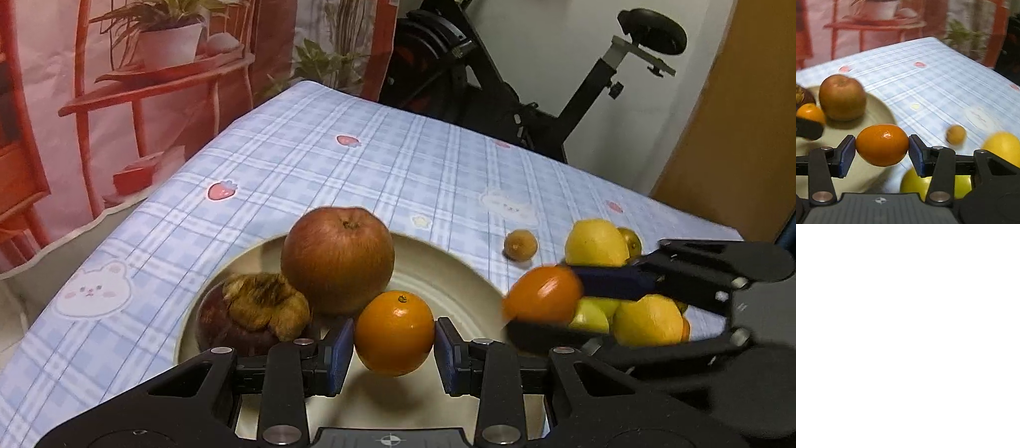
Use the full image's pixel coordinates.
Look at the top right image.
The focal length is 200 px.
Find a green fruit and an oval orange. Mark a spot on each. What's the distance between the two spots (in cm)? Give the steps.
Green fruit: at (914, 182), depth ≈ 16.0 cm
Oval orange: at (882, 145), depth ≈ 12.5 cm
Offset across the image ≈ 5.3 cm
Depth offset = 16.0 − 12.5 = 3.5 cm
Distance = √(offset across the image² + depth offset²) = √(5.3² + 3.5²) = 6.4 cm
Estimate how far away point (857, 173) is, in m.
0.203
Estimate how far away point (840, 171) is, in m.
0.093
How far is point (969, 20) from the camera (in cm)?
89.5
